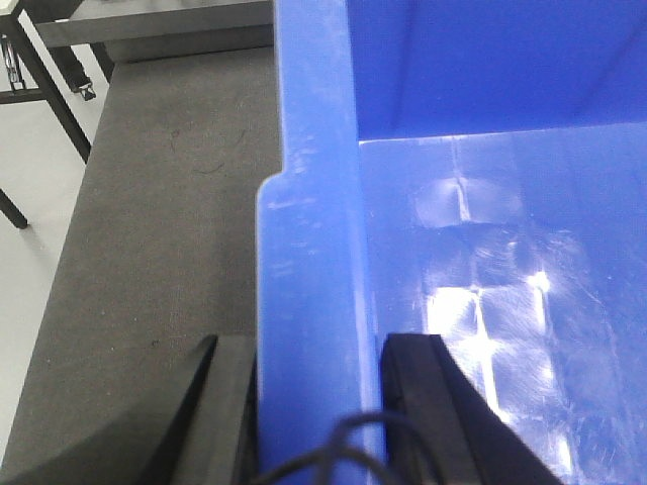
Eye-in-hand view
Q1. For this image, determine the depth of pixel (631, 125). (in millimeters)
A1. around 306 mm

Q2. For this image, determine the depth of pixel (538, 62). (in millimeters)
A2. around 256 mm

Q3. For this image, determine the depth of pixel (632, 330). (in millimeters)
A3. around 264 mm

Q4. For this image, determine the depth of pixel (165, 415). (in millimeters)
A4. around 77 mm

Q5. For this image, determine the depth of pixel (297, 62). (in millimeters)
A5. around 123 mm

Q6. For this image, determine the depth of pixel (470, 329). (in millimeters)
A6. around 267 mm

